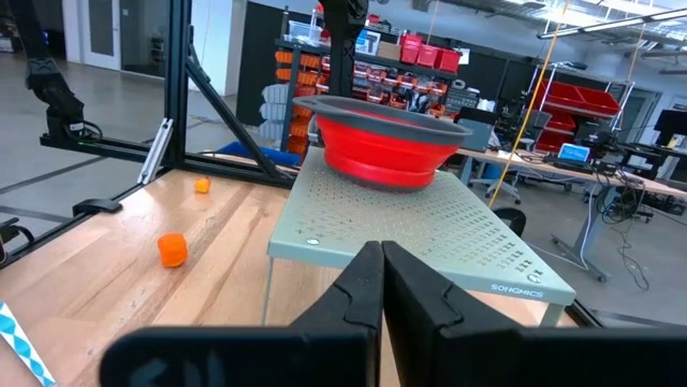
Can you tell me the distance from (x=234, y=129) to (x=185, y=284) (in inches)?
15.63

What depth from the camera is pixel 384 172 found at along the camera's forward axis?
37.4 centimetres

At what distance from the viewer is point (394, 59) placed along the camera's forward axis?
2.213m

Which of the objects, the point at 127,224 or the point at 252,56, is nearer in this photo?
the point at 127,224

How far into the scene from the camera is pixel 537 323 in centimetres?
47.7

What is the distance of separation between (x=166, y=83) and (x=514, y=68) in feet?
16.281

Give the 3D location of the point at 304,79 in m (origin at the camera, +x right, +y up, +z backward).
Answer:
(-0.310, 0.886, -2.625)

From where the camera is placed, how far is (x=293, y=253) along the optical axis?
240mm

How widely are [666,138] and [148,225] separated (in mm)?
5698

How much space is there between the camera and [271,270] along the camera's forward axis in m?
0.254

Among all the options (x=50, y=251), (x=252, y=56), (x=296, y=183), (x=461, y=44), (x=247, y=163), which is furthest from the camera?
(x=461, y=44)

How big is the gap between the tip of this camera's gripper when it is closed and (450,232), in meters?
0.227

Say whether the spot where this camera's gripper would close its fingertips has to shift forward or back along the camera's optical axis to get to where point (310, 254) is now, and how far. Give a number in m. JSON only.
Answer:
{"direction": "forward", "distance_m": 0.132}

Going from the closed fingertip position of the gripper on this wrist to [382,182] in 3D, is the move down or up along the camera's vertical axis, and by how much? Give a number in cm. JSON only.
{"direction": "up", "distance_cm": 3.3}

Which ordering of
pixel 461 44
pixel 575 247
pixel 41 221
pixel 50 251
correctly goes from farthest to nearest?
pixel 461 44 > pixel 575 247 > pixel 41 221 > pixel 50 251

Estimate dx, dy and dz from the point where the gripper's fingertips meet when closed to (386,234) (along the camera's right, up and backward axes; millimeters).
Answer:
(24, -14, -178)

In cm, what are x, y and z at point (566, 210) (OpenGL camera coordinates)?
(266.2, -17.2, -413.4)

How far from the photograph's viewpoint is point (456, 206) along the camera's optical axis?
0.388 metres

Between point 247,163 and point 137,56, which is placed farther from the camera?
point 137,56

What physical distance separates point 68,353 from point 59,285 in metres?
0.105

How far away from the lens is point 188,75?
2.287 feet

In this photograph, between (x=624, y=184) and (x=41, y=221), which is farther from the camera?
(x=624, y=184)

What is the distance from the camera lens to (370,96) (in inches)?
90.68

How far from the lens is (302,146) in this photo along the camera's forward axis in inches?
112.32

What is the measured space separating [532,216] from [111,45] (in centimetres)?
593.9

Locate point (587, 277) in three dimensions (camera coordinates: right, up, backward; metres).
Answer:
(1.877, -0.634, -2.652)

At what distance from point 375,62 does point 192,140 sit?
2.056 meters
